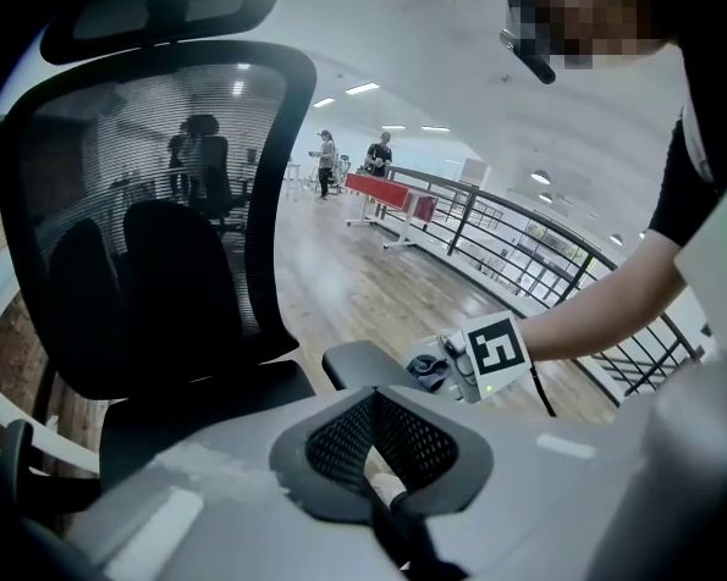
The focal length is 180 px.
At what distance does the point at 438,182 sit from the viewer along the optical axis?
214.9cm

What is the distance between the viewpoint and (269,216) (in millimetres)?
237

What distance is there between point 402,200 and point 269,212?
1838 mm

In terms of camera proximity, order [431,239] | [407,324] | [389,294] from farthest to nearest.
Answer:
[431,239] → [389,294] → [407,324]

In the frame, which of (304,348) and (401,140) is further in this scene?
(401,140)

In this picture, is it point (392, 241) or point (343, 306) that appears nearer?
point (343, 306)

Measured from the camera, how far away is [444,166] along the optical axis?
3.736m

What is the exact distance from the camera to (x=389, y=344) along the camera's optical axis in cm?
106.8

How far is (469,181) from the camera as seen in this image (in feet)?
12.444

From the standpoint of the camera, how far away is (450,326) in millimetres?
1288

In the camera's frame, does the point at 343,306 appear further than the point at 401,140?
No

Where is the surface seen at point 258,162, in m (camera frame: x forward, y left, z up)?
(0.206, 0.144, 0.174)

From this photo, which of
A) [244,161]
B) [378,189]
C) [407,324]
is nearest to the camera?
[244,161]

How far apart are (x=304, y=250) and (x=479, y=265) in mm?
2109

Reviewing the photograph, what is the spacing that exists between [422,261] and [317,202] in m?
2.786

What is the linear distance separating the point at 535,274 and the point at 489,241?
744mm

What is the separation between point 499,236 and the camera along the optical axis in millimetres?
1953

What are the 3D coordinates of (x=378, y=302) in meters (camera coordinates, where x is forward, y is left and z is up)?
(1.376, -0.110, -0.088)

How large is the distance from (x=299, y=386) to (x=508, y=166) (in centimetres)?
560.1

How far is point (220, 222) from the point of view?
0.204 metres

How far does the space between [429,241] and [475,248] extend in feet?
2.073

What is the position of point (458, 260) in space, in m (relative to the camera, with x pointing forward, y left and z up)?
(2.195, -1.221, 0.393)

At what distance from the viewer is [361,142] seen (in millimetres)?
4025
